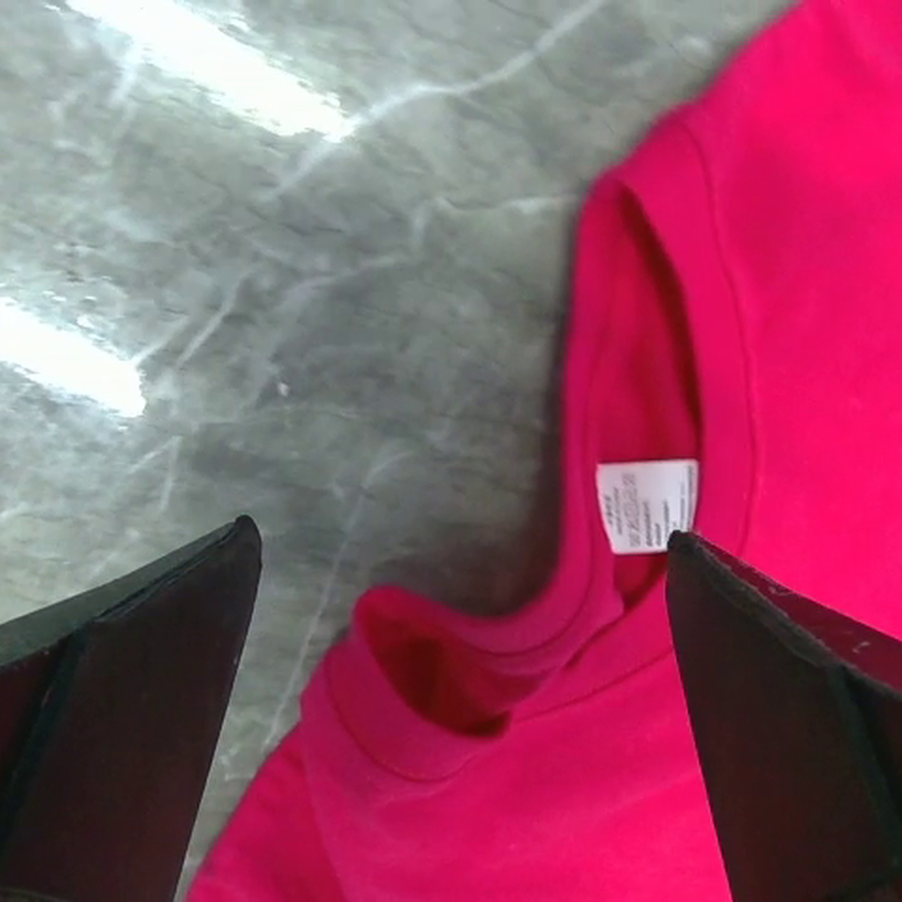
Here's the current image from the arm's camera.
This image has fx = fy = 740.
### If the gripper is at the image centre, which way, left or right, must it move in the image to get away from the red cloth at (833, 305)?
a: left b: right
a: left

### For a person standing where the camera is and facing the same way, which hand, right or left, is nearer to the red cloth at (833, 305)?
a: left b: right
b: right

